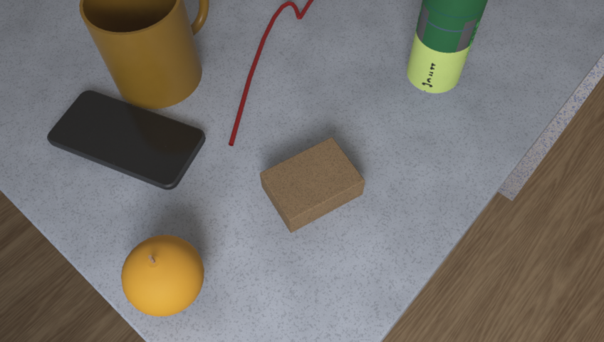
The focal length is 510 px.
### What's the 3D distance the box at 312,184 to the phone at 127,139?
~18.4 cm

### How far does the camera sit from the phone at 127,139?
It's 48.3 cm away.

### Does the box at 312,184 sit beyond the 18 cm mark from the camera?
yes

### Looking at this photo, is the spot at 171,178 or the spot at 33,24 farther from where the picture was taken?
The spot at 33,24, I'd say.

### Of the two, the spot at 528,244 and the spot at 416,233, which one is farther back?
The farther one is the spot at 528,244.

### State how much farther from the camera the spot at 90,46 is than the spot at 137,147.
It's 7.8 cm farther away.

